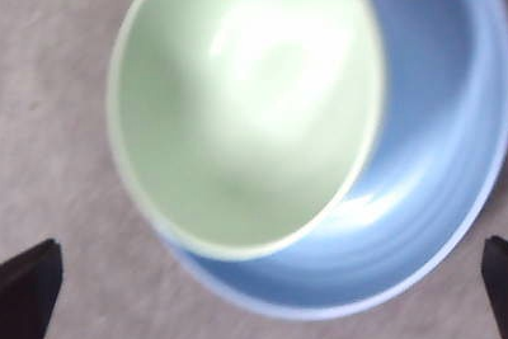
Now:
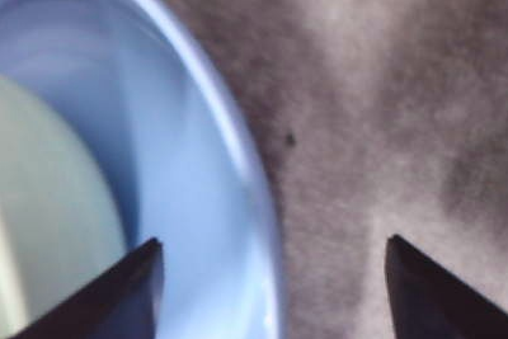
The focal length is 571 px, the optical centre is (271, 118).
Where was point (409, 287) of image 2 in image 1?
on the gripper
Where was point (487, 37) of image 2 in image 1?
out of view
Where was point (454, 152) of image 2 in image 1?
out of view
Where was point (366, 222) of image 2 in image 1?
out of view
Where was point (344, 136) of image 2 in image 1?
out of view
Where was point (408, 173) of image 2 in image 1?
out of view
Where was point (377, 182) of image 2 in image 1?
out of view
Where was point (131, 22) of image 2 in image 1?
out of view
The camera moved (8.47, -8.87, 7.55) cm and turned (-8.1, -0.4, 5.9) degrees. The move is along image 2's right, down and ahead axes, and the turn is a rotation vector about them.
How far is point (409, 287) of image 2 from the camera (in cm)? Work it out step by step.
Match in image 1: it moves with the camera, so can't triangulate
Depth ≈ 10.3 cm
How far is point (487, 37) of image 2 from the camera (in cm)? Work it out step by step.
Match in image 1: out of view, so can't triangulate
Depth ≈ 12.3 cm
